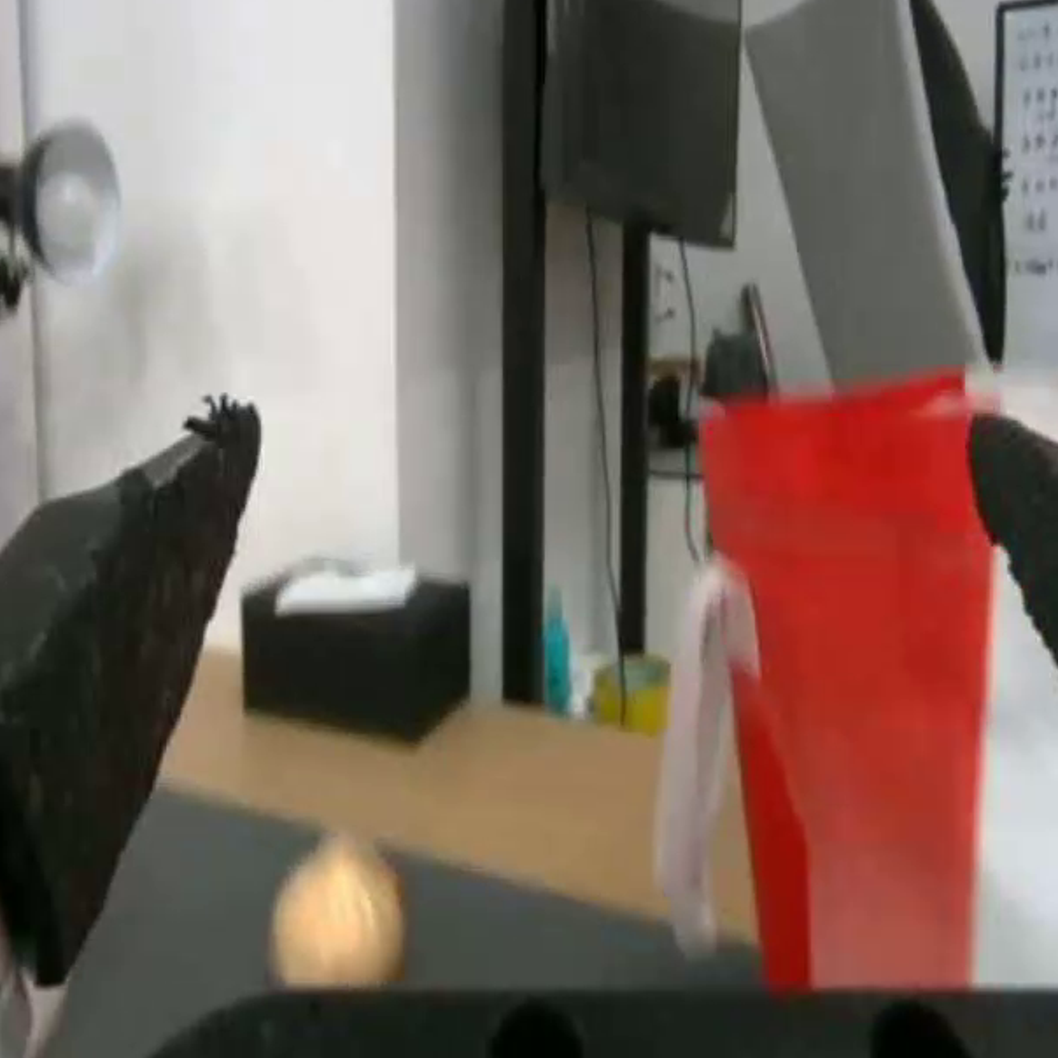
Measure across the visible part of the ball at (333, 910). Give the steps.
Actual span ≈ 7.6 cm
Endpoints: (274, 910), (403, 910)
Span in the image = 403 - 274 = 129 px
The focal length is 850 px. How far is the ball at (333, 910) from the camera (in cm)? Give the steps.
Depth = focal length × actual span / span in the image = 850 × 7.6 / 129 = 50.1 cm
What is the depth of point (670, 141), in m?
1.203
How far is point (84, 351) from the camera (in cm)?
106.4
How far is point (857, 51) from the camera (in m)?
1.498
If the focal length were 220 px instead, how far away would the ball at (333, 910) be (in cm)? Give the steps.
Depth = focal length × actual span / span in the image = 220 × 7.6 / 129 = 13.0 cm
